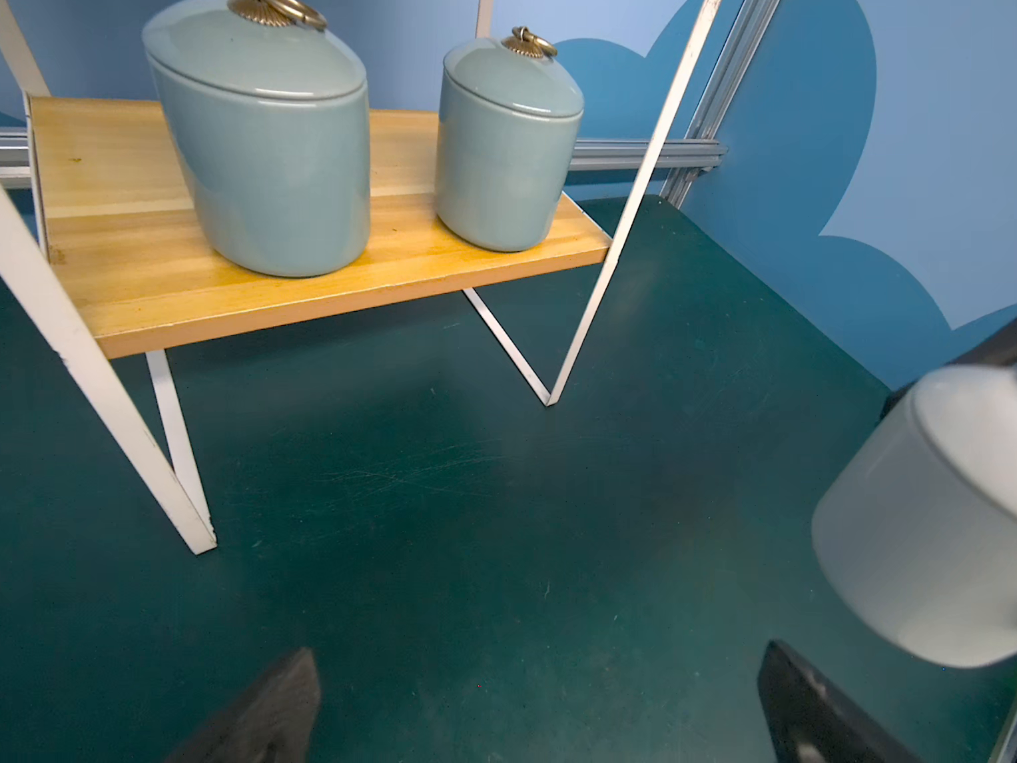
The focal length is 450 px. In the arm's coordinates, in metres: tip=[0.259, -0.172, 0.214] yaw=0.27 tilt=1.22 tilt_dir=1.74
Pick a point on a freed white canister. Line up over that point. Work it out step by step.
Freed white canister: pixel (1004, 500)
Spot straight below the gripper: (442, 762)
Error right in the picture ≈ 0.118 m
Error up in the picture ≈ 0.034 m
Picture right, in the arm's axes = (cos(yaw), sin(yaw)) = (cos(0.27), sin(0.27)) = (0.964, 0.267)
Picture up, in the arm's axes = (-sin(yaw), cos(yaw)) = (-0.267, 0.964)
Move = error right * picture right + error up * picture up = 0.118 * (0.964, 0.267) + 0.034 * (-0.267, 0.964) = (0.105, 0.064) m
New position = tip + move = (0.259, -0.172) + (0.105, 0.064) = (0.364, -0.108) m
Distance to move = sqrt(0.105^2 + 0.064^2) = 0.123 m
Lined up to begin with (within 0.02 m)? 0.123 >= 0.02, so no
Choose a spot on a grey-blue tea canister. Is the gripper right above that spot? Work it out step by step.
Grey-blue tea canister: pixel (258, 81)
Spot straight below the gripper: (442, 762)
Error right in the picture ≈ -0.106 m
Error up in the picture ≈ 0.153 m
Picture right, in the arm's axes = (cos(yaw), sin(yaw)) = (cos(0.27), sin(0.27)) = (0.964, 0.267)
Picture up, in the arm's axes = (-sin(yaw), cos(yaw)) = (-0.267, 0.964)
Move = error right * picture right + error up * picture up = -0.106 * (0.964, 0.267) + 0.153 * (-0.267, 0.964) = (-0.143, 0.119) m
New position = tip + move = (0.259, -0.172) + (-0.143, 0.119) = (0.116, -0.053) m
Distance to move = sqrt((-0.143)^2 + 0.119^2) = 0.186 m
Lined up (within 0.02 m)? 0.186 >= 0.02, so no
